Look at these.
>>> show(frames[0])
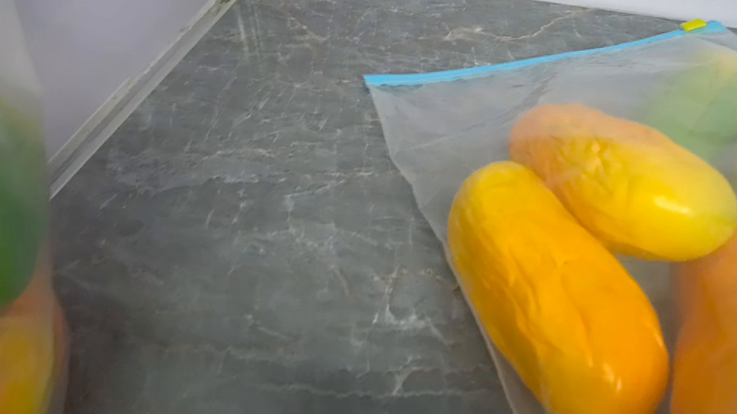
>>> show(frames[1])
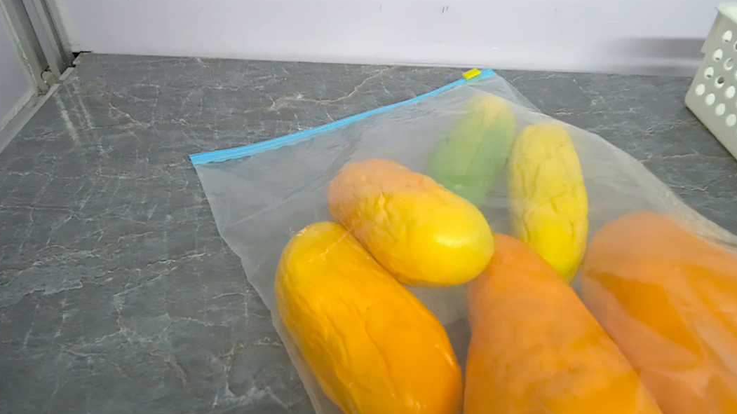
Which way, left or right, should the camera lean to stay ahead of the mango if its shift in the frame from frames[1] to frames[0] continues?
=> Right.
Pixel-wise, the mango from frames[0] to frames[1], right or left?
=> Left.
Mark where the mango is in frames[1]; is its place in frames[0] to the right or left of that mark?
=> Right.
